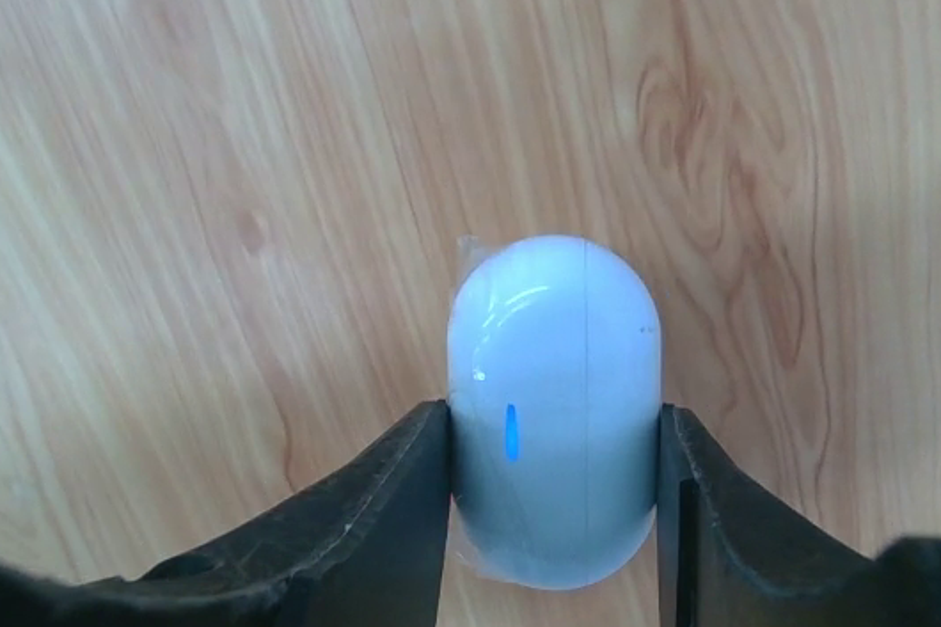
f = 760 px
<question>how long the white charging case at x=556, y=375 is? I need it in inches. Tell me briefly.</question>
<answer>The physical length of the white charging case at x=556, y=375 comes to roughly 2.5 inches.</answer>
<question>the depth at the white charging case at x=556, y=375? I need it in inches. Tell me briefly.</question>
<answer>The distance from the camera to the white charging case at x=556, y=375 is 5.2 inches.</answer>
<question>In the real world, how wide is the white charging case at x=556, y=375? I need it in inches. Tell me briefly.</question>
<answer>For the white charging case at x=556, y=375, the width is 1.5 inches.</answer>
